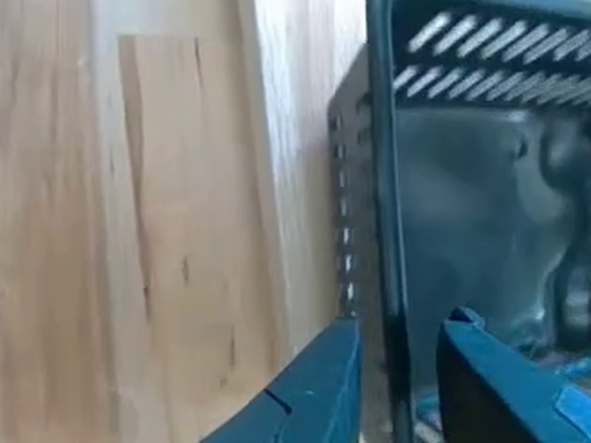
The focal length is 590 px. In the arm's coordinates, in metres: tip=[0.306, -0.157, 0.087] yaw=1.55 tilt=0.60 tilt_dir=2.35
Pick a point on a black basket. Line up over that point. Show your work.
Black basket: pixel (577, 139)
Where the gripper would land: (399, 338)
Offset right in the picture ~ 0.103 m
Offset up in the picture ~ 0.060 m
Picture right, in the arm's axes = (cos(yaw), sin(yaw)) = (cos(1.55), sin(1.55)) = (0.021, 1.000)
Picture up, in the arm's axes = (-sin(yaw), cos(yaw)) = (-1.000, 0.021)
Move = offset right * picture right + offset up * picture up = 0.103 * (0.021, 1.000) + 0.060 * (-1.000, 0.021) = (-0.058, 0.104) m
New position = tip + move = (0.306, -0.157) + (-0.058, 0.104) = (0.248, -0.053) m
Length of the move = sqrt((-0.058)**2 + 0.104**2) = 0.119 m
Lined up already (within 0.02 m)? 0.119 >= 0.02, so no
